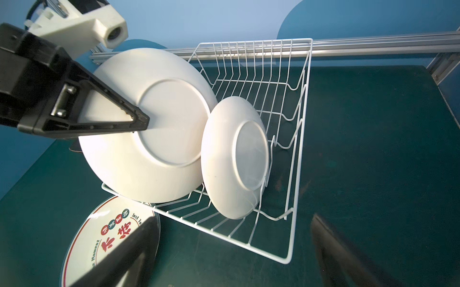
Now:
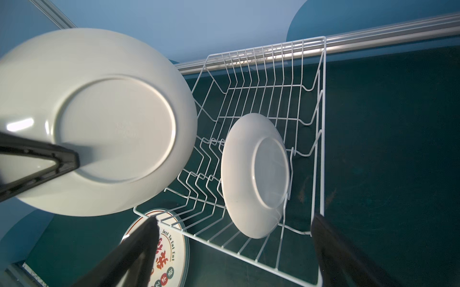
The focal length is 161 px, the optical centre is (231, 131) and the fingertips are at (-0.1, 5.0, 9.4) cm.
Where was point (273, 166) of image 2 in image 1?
[253, 152]
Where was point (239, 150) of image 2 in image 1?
[221, 128]
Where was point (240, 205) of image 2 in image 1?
[218, 181]
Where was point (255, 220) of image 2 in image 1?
[231, 199]
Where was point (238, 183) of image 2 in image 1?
[218, 159]
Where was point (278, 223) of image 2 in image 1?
[253, 208]
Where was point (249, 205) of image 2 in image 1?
[227, 183]
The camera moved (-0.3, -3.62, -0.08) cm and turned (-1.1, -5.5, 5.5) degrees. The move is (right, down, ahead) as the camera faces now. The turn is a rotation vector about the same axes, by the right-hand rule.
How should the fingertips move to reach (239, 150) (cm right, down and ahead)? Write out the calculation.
In image 1: (221, 128)
Lens distortion: small
Without the rotation = (221, 128) rotated by (1.1, 5.5, -5.5) degrees = (236, 125)
Shift in y = 125 − 150 = -25 px
Pixels from centre = 125 − 131 = -6 px
Depth = (focal length × move down − pixels from centre × move ahead) / shift = (161 × (-3.62) − (-6) × (-0.08)) / (-25) = (-582.82 − 0.48) / (-25) = -583.3 / (-25) = 23.3 cm
Right of the camera ≈ 1.1 cm
Down from the camera ≈ 2.6 cm
From the fingertips = (right, down, depth) − fingertips = (1.1, 2.6, 23.3) − (-0.1, 5.0, 9.4) = (1.2, -2.4, 13.9) cm
Is that point where the fingertips would close? no
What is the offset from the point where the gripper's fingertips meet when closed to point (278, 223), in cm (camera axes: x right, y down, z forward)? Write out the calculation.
In image 1: (253, 208)
Lens distortion: small
Without the rotation = (253, 208) rotated by (1.1, 5.5, -5.5) degrees = (276, 203)
Shift in y = 203 − 223 = -20 px
Pixels from centre = 203 − 131 = 72 px
Depth = (focal length × move down − pixels from centre × move ahead) / shift = (161 × (-3.62) − 72 × (-0.08)) / (-20) = (-582.82 − (-5.76)) / (-20) = -577.06 / (-20) = 28.9 cm
Right of the camera ≈ 8.4 cm
Down from the camera ≈ 15.5 cm
From the fingertips = (right, down, depth) − fingertips = (8.4, 15.5, 28.9) − (-0.1, 5.0, 9.4) = (8.5, 10.5, 19.5) cm
Is that point where the fingertips would close? no
